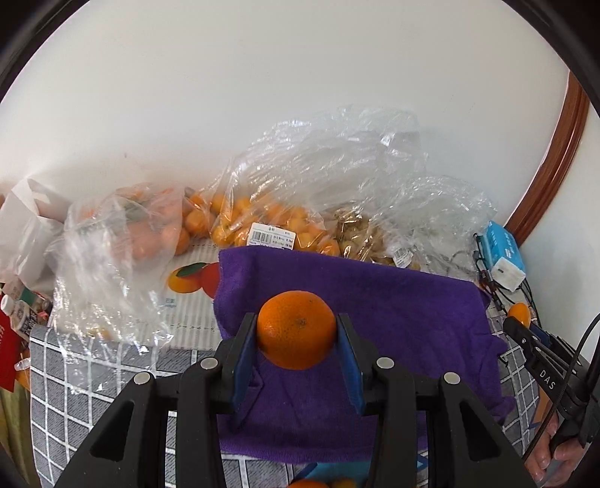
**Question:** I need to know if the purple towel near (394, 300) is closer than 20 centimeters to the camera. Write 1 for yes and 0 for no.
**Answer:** 0

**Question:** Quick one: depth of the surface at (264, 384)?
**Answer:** 18.7 centimeters

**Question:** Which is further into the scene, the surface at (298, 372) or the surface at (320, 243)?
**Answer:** The surface at (320, 243)

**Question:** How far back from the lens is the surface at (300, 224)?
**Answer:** 28.7 centimeters

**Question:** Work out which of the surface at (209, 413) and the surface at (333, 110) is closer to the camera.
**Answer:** The surface at (209, 413)

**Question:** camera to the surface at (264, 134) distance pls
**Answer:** 24.4 centimeters

